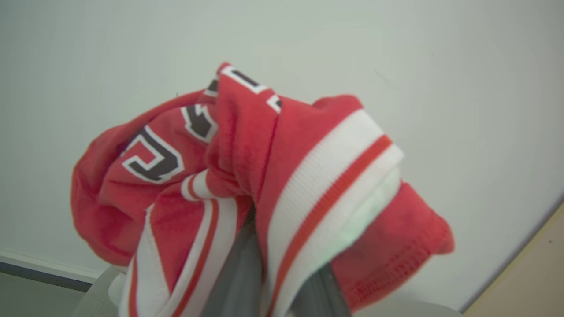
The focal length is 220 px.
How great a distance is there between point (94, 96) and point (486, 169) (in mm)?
1006

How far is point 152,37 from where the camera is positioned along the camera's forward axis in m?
0.37

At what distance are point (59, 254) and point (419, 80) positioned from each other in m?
0.93

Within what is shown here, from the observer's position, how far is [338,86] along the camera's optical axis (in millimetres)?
460

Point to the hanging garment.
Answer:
[264, 176]

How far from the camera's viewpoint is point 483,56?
481mm

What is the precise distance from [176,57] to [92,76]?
0.15 metres

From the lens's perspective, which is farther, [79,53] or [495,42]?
[495,42]

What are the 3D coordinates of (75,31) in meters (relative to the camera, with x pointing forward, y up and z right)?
(0.347, 0.213, -0.344)

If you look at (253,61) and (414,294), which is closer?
(253,61)

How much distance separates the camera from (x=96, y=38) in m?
0.36

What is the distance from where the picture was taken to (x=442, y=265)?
2.508ft

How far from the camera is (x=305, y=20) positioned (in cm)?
39.9

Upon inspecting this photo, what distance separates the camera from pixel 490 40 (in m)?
0.47

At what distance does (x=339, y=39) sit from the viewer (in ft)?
1.38

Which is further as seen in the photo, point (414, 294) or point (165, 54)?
point (414, 294)

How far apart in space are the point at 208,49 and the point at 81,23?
0.21 m

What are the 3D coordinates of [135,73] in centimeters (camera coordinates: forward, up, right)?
(38.8, 15.4, -26.3)
